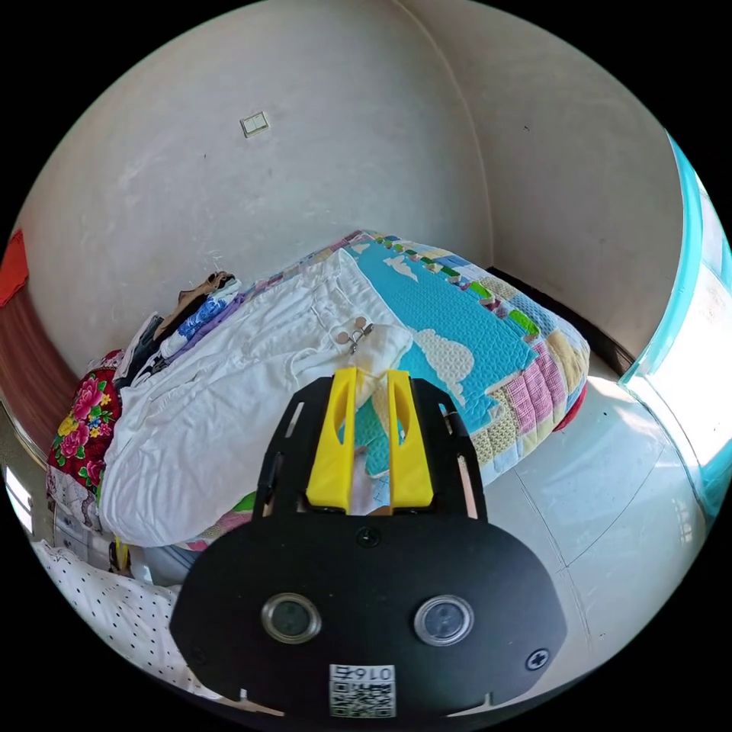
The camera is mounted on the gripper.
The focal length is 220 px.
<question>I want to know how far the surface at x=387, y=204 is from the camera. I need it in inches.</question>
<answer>~48.3 inches</answer>
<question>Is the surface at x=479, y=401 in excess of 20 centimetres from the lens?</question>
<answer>yes</answer>
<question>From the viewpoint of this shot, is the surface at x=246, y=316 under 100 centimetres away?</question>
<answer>yes</answer>
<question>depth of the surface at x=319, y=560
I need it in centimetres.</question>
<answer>~4.0 centimetres</answer>
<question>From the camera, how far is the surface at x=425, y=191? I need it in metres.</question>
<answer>~1.236 metres</answer>
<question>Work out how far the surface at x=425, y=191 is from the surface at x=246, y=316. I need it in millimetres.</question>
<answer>~1556 millimetres</answer>
